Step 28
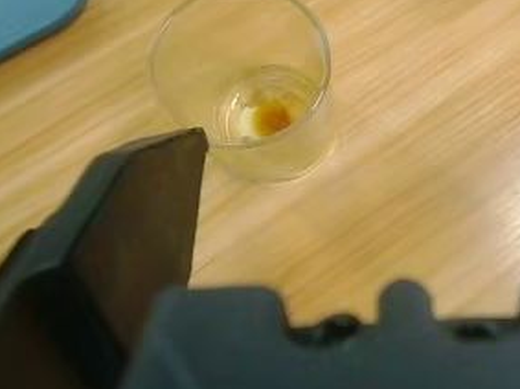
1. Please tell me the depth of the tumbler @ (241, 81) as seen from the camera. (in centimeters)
31.1 cm.
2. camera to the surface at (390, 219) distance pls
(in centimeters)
28.3 cm.
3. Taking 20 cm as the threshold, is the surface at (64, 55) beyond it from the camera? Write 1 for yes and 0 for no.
1
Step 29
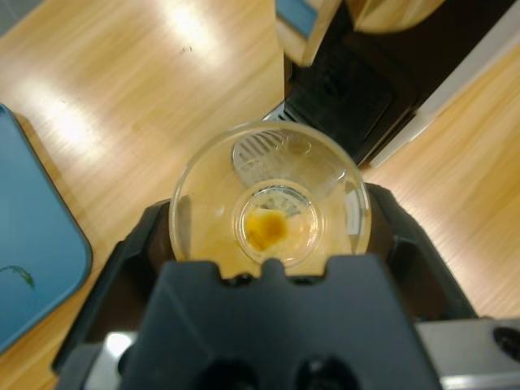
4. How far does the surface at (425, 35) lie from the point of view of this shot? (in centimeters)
8.0 cm.
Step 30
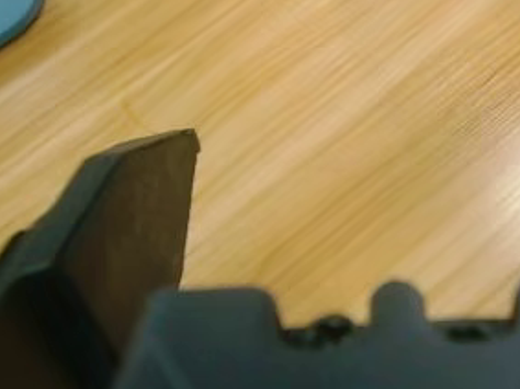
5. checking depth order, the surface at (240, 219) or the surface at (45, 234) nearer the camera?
The surface at (45, 234).
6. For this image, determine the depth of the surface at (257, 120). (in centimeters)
29.9 cm.
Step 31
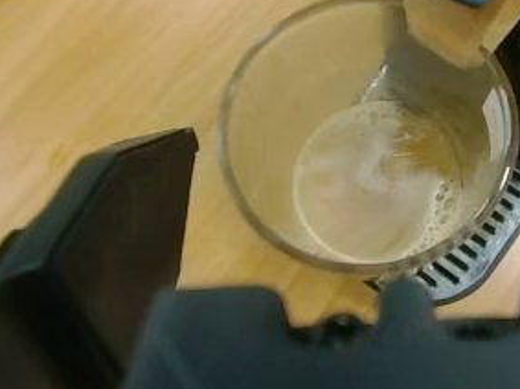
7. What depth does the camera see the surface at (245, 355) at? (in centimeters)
5.4 cm.
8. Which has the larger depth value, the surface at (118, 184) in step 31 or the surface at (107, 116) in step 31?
The surface at (107, 116) in step 31.
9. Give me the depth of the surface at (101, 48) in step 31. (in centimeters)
27.6 cm.
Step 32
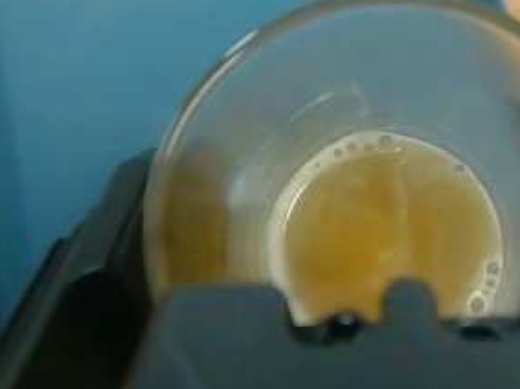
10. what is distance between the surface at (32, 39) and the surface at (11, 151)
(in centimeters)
3.6 cm.
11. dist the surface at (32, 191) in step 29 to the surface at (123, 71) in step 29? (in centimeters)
15.1 cm.
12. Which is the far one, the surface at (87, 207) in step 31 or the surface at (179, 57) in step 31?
The surface at (179, 57) in step 31.
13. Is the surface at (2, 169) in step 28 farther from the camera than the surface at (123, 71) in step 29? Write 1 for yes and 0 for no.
1
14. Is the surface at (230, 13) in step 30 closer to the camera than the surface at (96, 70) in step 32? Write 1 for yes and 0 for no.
0
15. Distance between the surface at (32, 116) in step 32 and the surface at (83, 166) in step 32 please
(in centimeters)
2.2 cm.
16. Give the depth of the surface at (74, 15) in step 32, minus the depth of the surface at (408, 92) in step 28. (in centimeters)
-10.6 cm.
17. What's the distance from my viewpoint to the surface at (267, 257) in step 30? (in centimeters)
28.4 cm.
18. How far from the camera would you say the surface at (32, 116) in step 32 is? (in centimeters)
18.2 cm.
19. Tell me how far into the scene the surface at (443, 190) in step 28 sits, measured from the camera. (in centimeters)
28.1 cm.
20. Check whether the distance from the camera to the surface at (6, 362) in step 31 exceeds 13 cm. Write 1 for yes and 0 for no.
0
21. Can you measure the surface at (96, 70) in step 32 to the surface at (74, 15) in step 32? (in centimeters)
2.0 cm.
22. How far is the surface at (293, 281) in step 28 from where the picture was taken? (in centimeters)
28.7 cm.
